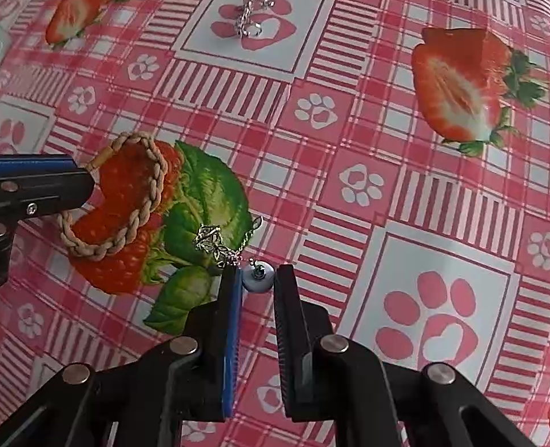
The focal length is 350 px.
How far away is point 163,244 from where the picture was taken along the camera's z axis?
149 mm

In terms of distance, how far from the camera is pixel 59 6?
0.194 m

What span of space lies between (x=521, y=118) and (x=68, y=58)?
0.888ft

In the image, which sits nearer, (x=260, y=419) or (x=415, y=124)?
(x=260, y=419)

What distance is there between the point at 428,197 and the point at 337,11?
0.114 m

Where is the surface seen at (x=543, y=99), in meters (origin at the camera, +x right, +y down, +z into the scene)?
(0.154, -0.065, 0.147)

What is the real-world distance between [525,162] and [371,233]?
0.301ft

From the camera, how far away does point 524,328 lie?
12.6cm

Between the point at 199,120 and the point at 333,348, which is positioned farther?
the point at 199,120

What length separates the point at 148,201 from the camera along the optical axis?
15.2cm

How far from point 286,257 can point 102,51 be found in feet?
0.536

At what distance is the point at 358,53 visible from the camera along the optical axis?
0.162 m

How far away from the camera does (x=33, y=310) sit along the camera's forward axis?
0.147 m

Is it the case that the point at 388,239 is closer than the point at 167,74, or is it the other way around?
the point at 388,239

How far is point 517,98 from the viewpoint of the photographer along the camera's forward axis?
14.9cm

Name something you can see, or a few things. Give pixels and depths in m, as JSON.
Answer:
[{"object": "pale blue bead pendant", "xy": [256, 279], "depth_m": 0.121}]

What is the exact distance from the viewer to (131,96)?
16.8 cm

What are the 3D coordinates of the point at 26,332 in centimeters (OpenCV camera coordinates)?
(-12.9, 6.1, 14.5)
